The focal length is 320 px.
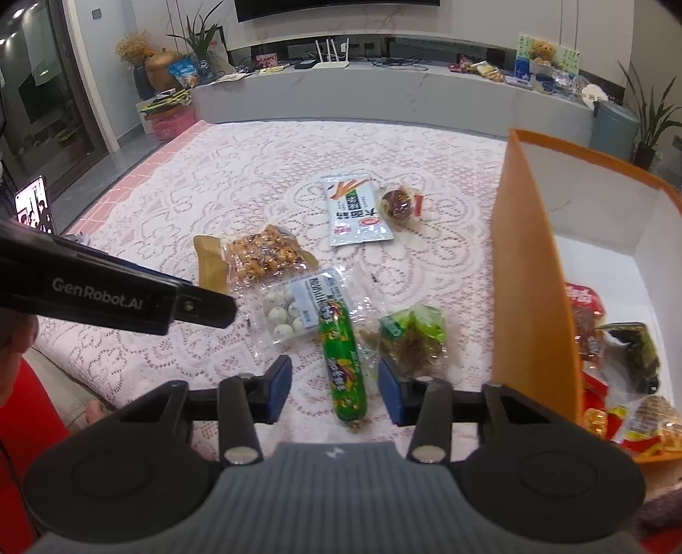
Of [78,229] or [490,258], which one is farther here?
[78,229]

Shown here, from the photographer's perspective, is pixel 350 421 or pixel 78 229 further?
pixel 78 229

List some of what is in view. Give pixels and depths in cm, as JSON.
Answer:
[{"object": "green crinkled packet", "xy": [409, 337], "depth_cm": 19.8}, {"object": "green sausage stick", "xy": [341, 362], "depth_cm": 20.8}]

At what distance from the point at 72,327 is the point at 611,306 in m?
0.603

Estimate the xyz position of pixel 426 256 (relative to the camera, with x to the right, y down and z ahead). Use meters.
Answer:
(0.087, -0.030, 0.310)

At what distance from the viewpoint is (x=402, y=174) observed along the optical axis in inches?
16.39

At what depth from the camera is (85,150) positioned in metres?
2.027

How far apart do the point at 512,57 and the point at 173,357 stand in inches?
80.25

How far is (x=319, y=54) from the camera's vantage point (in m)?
1.558

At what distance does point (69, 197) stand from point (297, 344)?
2615 mm

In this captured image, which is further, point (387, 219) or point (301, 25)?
point (301, 25)

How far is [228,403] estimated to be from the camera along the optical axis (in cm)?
8.0

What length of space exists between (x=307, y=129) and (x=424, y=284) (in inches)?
16.74

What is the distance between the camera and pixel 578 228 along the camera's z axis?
296 millimetres

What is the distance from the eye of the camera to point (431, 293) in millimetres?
279

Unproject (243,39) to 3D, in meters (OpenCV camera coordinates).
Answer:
(-0.653, -1.706, 1.647)

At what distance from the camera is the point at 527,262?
185mm

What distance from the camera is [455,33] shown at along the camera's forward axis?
125.8 centimetres
